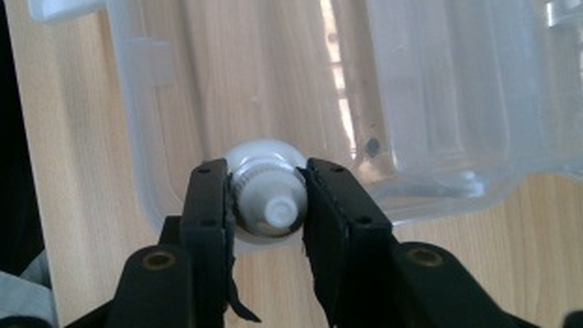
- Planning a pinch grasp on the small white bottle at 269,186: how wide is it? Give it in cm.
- 1.7 centimeters.
